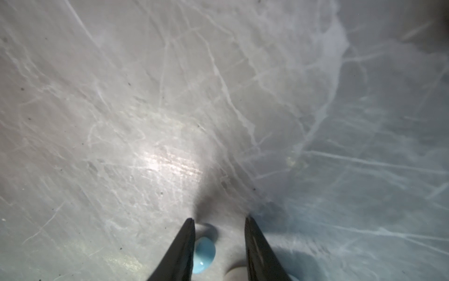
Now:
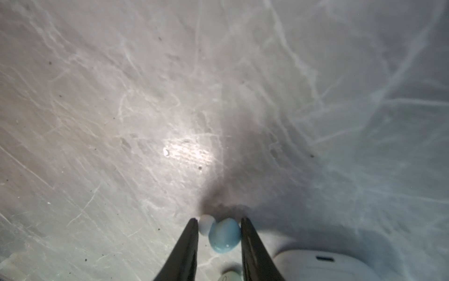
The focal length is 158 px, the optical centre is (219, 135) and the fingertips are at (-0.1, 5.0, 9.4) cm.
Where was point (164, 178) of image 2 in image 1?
[128, 201]
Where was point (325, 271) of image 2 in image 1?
out of view
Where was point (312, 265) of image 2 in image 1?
out of view
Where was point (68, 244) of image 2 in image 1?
[21, 263]
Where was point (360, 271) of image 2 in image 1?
out of view
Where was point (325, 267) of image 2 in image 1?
out of view
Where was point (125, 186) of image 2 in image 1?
[89, 206]
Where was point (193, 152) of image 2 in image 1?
[156, 179]
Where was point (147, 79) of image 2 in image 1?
[116, 115]
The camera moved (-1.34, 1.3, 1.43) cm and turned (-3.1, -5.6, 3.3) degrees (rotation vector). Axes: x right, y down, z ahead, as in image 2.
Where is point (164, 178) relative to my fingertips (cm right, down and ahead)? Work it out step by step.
Match in image 1: (128, 201)
Lens distortion: small, but non-square pixels can throw off triangulation
Depth ≈ 9.7 cm
Right of the camera = (x − centre x) × depth / focal length = (164 − 219) × 9.7 / 158 = -3.4 cm
Down from the camera = (y − centre y) × depth / focal length = (178 − 135) × 9.7 / 158 = 2.6 cm
Offset = (right, down, depth) − fingertips = (-3.4, 2.6, 9.7) − (-0.1, 5.0, 9.4) = (-3.3, -2.4, 0.3) cm
Between the fingers? no
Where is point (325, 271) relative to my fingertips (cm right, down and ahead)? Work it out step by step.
Match in image 1: out of view, so can't triangulate
Depth ≈ 7.8 cm
Right of the camera ≈ 5.3 cm
Down from the camera ≈ 6.3 cm
Offset = (right, down, depth) − fingertips = (5.3, 6.3, 7.8) − (-0.1, 5.0, 9.4) = (5.4, 1.3, -1.6) cm
Between the fingers? no
